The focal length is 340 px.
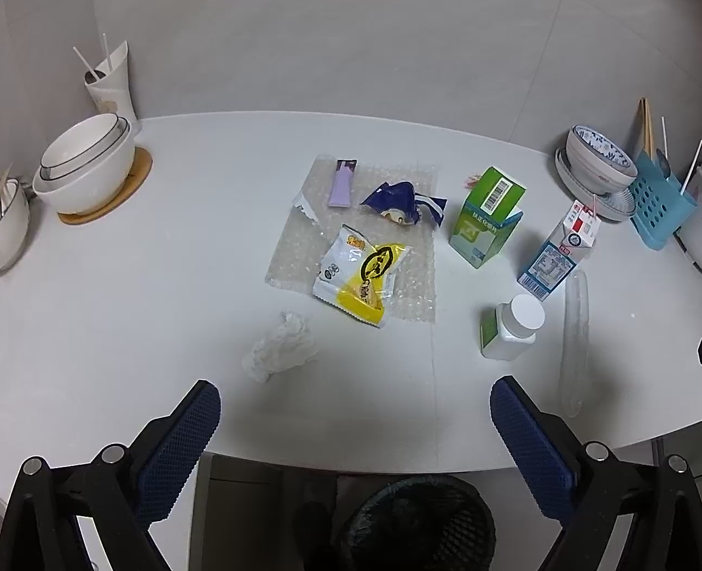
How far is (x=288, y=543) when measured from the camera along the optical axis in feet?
2.54

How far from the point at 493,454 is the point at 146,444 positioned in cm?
28.8

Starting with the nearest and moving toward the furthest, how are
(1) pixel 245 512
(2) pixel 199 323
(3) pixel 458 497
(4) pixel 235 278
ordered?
1. (2) pixel 199 323
2. (4) pixel 235 278
3. (1) pixel 245 512
4. (3) pixel 458 497

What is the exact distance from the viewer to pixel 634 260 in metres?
0.43

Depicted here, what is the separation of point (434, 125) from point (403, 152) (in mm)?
124

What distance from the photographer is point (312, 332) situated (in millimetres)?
317

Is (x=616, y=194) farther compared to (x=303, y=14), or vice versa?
(x=616, y=194)

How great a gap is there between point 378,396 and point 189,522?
206 mm

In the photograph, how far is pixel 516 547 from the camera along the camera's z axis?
2.625ft

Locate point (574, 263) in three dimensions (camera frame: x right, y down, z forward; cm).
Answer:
(23.4, -2.5, 29.7)

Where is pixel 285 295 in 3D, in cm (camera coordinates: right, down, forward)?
(-6.6, 1.0, 33.7)

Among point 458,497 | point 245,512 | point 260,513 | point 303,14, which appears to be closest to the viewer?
point 303,14

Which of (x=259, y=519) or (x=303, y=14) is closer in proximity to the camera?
(x=303, y=14)

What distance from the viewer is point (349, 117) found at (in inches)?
21.50

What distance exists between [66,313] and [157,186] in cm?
22.4

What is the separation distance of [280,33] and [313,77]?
10.0cm

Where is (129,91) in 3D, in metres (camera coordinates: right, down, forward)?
(-0.417, -0.368, 0.455)

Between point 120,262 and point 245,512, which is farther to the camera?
point 245,512

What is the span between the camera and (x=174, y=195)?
0.41 metres

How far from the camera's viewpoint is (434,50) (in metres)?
0.43

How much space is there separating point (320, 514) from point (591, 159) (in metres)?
1.09

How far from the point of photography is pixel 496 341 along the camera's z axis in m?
0.29

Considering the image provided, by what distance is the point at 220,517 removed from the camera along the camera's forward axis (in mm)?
349
